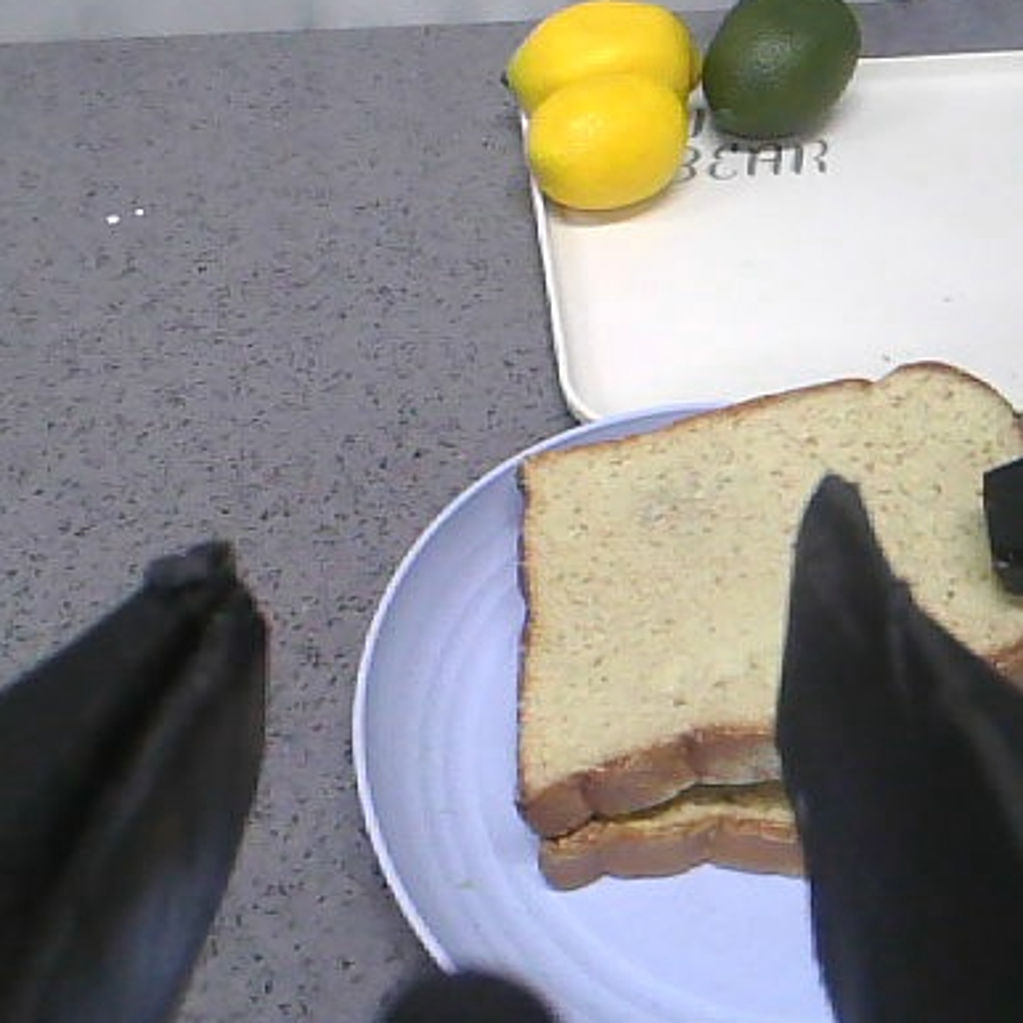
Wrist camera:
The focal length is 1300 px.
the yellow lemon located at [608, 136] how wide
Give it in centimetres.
6.7 cm
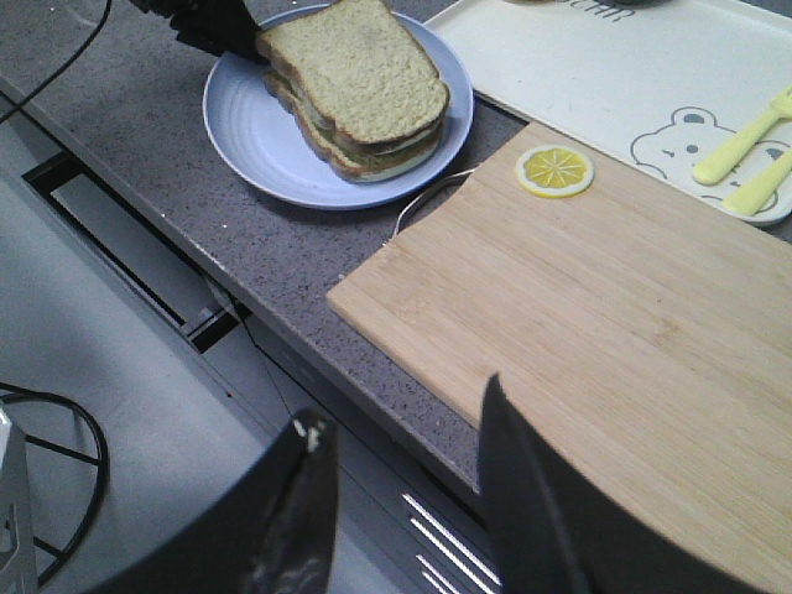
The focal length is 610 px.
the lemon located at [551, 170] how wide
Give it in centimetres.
5.8 cm
